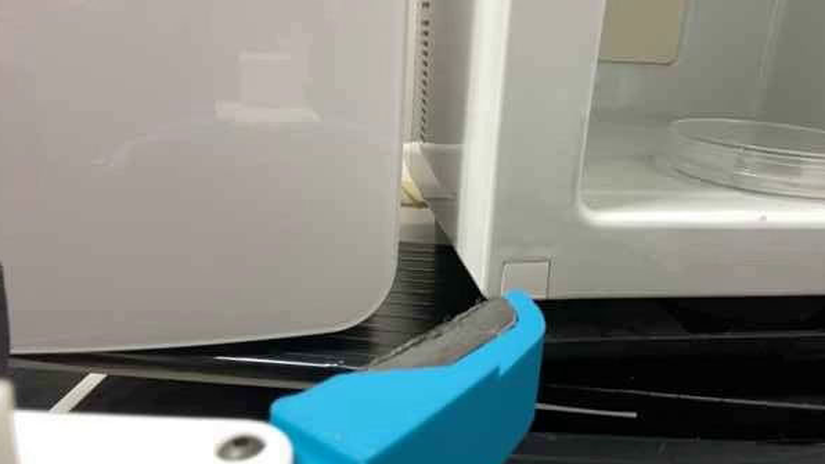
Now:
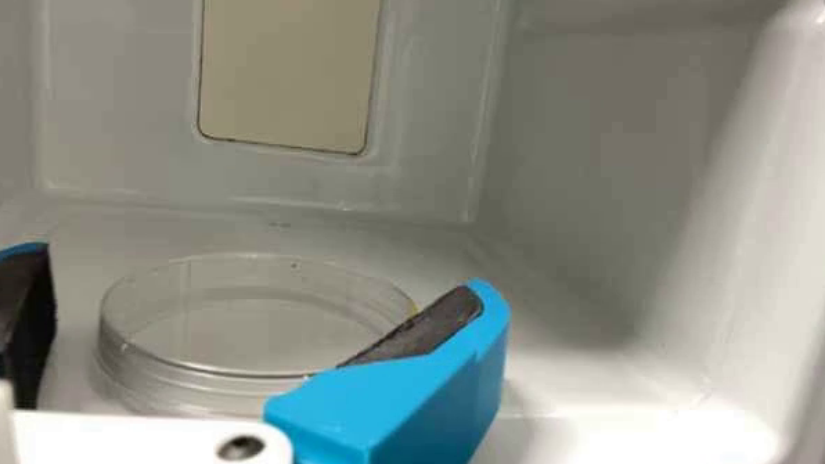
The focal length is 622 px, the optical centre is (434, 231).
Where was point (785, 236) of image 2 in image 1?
out of view
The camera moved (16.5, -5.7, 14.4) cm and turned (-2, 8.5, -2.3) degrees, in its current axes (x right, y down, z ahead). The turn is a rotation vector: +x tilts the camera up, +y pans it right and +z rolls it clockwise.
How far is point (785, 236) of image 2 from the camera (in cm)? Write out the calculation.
In image 1: out of view, so can't triangulate
Depth ≈ 17.8 cm
